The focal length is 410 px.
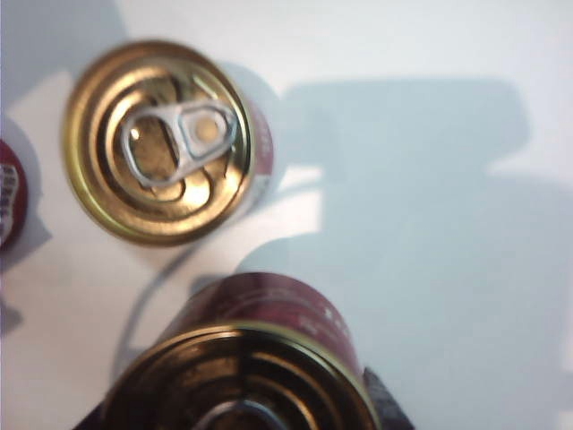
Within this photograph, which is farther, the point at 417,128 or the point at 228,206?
the point at 417,128

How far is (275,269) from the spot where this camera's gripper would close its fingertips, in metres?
0.056

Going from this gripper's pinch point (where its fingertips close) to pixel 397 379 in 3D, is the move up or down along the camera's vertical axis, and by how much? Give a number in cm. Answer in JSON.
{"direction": "down", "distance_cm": 2.3}

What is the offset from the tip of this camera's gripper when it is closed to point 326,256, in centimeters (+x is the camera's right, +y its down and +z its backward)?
(2.1, -2.2, -5.1)

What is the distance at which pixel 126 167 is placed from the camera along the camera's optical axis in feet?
0.374

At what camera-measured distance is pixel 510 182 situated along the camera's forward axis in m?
0.136

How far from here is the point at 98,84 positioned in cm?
11.0

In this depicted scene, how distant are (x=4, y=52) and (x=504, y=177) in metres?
0.184

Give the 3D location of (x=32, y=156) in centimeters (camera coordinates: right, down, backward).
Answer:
(-9.8, -2.2, -15.4)

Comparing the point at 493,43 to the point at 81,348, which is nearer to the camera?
the point at 493,43

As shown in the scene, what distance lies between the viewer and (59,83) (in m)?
0.149

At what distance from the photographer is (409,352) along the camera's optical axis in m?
0.148

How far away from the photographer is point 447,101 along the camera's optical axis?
135 mm

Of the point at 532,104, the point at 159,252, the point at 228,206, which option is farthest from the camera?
the point at 159,252

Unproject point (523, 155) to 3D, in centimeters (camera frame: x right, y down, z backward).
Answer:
(7.6, -1.9, -13.5)

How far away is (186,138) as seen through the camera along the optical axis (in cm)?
11.0

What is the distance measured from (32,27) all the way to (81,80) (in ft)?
0.205

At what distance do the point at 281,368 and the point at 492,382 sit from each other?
4.40 inches

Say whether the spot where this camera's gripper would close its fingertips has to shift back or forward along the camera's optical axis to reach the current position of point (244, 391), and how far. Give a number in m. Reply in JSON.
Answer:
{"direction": "back", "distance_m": 0.026}

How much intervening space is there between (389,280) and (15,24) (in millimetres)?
165

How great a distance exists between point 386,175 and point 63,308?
13.4cm

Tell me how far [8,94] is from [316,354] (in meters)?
0.154

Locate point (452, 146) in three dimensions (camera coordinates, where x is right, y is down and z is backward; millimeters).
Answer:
(54, -23, -137)

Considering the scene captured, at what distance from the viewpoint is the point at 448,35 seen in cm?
13.2

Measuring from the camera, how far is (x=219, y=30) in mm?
140

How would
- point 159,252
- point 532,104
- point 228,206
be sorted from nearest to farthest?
point 228,206 → point 532,104 → point 159,252
